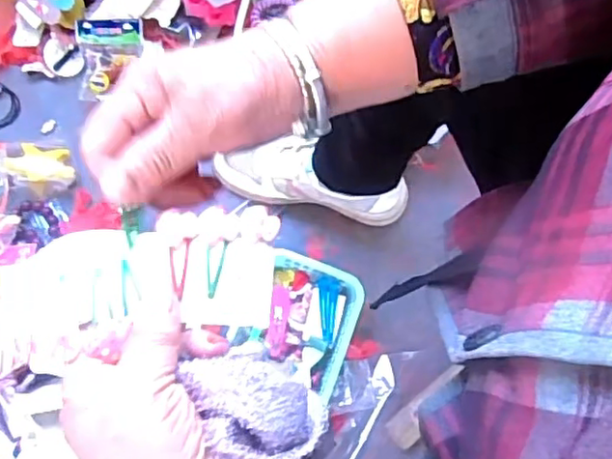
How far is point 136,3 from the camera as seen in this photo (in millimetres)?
835

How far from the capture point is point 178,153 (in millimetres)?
289

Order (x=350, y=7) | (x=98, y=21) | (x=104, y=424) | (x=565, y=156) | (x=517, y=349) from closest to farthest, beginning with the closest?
(x=517, y=349)
(x=104, y=424)
(x=565, y=156)
(x=350, y=7)
(x=98, y=21)

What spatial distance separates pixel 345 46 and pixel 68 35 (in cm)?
64.4

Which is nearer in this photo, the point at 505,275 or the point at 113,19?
the point at 505,275

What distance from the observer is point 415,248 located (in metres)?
0.824

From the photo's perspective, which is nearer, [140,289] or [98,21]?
[140,289]

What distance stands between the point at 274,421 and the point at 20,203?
2.011ft

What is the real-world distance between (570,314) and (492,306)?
0.193 feet

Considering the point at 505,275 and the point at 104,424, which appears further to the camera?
the point at 505,275

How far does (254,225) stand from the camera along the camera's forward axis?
30.7 cm

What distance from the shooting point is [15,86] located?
2.763ft

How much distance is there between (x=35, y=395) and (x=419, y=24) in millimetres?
556

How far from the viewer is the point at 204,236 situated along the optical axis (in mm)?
301

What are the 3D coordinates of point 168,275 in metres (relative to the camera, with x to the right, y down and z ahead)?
(-0.064, 0.022, 0.294)

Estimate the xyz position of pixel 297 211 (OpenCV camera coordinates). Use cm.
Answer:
(-1.1, -2.3, 81.2)

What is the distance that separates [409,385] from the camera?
29.54 inches

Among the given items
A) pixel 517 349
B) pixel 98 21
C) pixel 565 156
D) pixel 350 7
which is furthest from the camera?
pixel 98 21

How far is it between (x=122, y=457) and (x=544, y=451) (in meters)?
0.153

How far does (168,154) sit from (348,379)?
1.714 feet

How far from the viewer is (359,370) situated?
2.480 feet

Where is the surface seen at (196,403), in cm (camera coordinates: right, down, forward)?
(-4.6, 7.3, 26.3)

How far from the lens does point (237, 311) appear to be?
0.300 m
